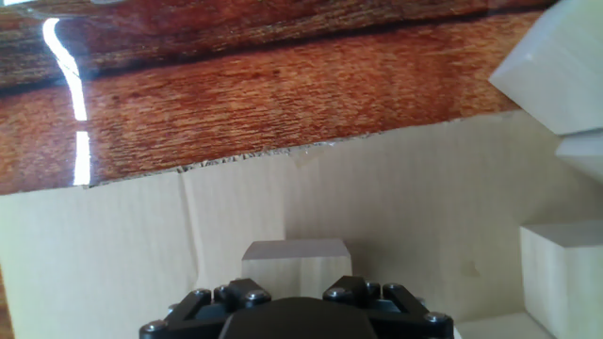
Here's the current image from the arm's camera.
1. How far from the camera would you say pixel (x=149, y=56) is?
About 30.8 centimetres.
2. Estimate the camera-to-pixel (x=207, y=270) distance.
About 31.1 centimetres.
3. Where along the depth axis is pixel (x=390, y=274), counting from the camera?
About 30.3 centimetres.
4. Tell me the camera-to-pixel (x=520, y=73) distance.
About 25.6 centimetres.
